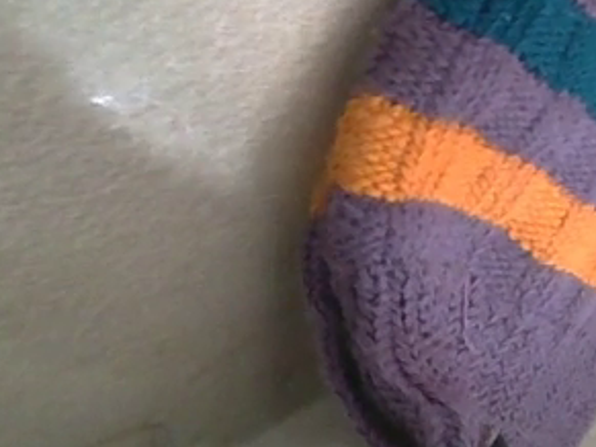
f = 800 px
Depth estimate for point (574,343), please. Answer in cm.
around 11.8 cm
Checking: how far is point (214,83) from my camera right now? Answer in cm.
around 7.3 cm
How far is point (467,224) from where the picture was taken? Answer in cm.
around 9.1 cm
